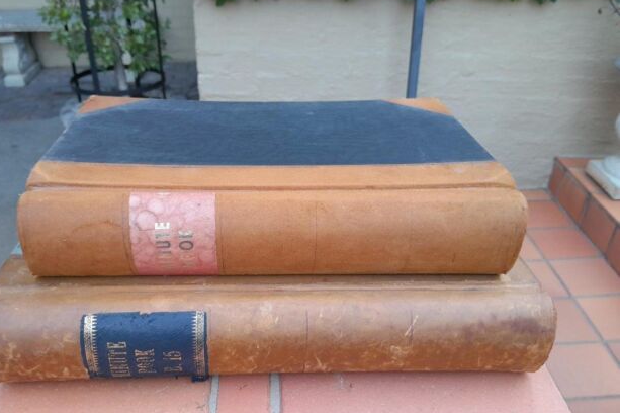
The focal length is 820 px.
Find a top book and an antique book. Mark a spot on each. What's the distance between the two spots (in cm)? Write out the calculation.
Top book: pixel (269, 190), depth ≈ 51.3 cm
Antique book: pixel (259, 325), depth ≈ 50.0 cm
Difference in the image plane ≈ 8.4 cm
Depth difference = 51.3 - 50.0 = 1.3 cm
Distance = sqrt(difference in the image plane^2 + depth difference^2) = sqrt(8.4^2 + 1.3^2) = 8.5 cm
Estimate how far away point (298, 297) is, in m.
0.507
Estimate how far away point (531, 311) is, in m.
0.502
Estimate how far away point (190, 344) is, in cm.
49.4
